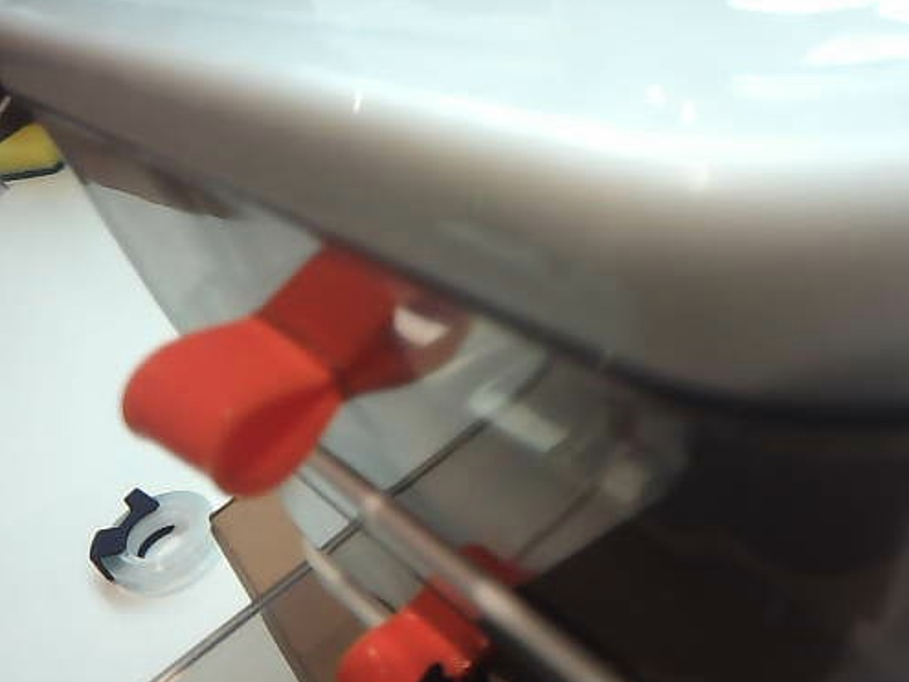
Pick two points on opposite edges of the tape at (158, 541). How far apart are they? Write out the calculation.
Physical size: about 4.6 cm
Edges: (150, 594), (157, 495)
Size in the image = sqrt((157 - 150)^2 + (594 - 495)^2) = 99 px
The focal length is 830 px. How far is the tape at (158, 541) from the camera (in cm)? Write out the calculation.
Depth = focal length * physical size / size in the image = 830 * 4.6 / 99 = 38.6 cm
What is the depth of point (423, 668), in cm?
10.8
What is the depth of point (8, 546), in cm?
40.7
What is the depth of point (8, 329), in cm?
58.4
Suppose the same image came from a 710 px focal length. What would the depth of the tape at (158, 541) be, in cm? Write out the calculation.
Depth = focal length * physical size / size in the image = 710 * 4.6 / 99 = 33.0 cm
